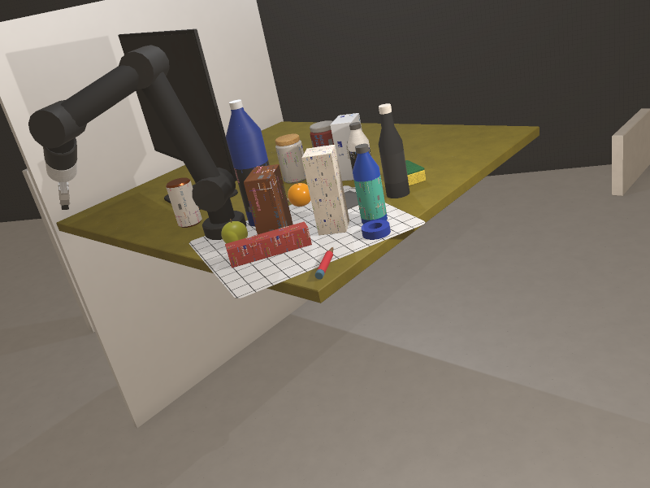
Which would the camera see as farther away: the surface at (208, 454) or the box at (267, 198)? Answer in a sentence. I think the surface at (208, 454).
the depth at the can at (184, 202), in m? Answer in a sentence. The can at (184, 202) sits about 1.63 meters away.
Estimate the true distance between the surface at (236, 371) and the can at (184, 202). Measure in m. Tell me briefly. Close to 1.04 meters.
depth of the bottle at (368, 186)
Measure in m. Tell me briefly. Estimated at 1.39 meters.
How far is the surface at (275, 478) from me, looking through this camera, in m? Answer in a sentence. I'd say 1.91 meters.
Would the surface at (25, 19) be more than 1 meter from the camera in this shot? Yes.
